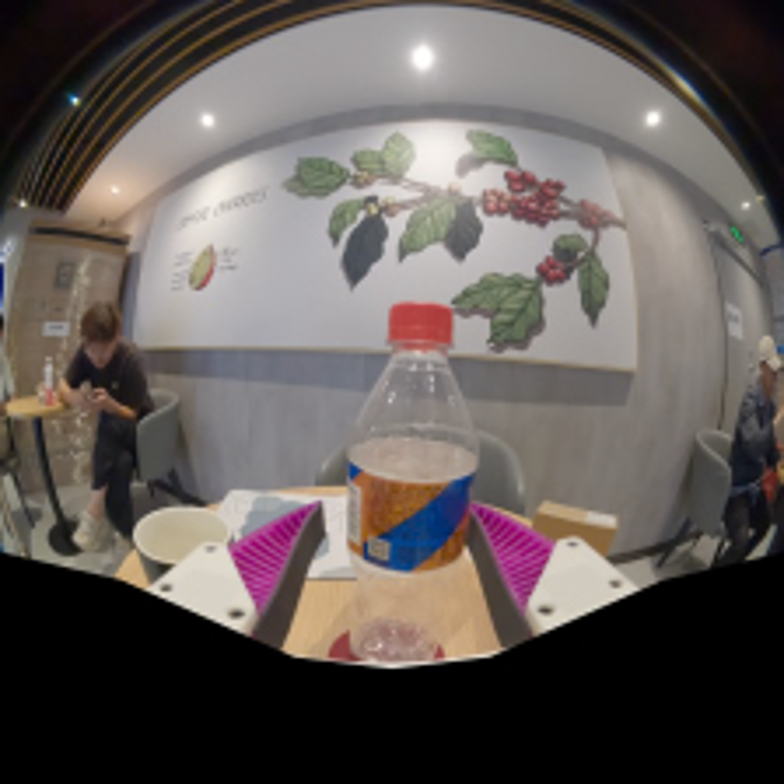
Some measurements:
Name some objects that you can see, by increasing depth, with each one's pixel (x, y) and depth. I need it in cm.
1. white paper cup: [166, 537]; 16.8 cm
2. round wooden table: [323, 607]; 21.9 cm
3. brown cardboard box: [596, 530]; 23.6 cm
4. white paper sheet: [243, 512]; 36.9 cm
5. gray chair: [498, 481]; 89.7 cm
6. coffee plant wall picture: [379, 211]; 114.4 cm
7. gray chair: [155, 439]; 122.8 cm

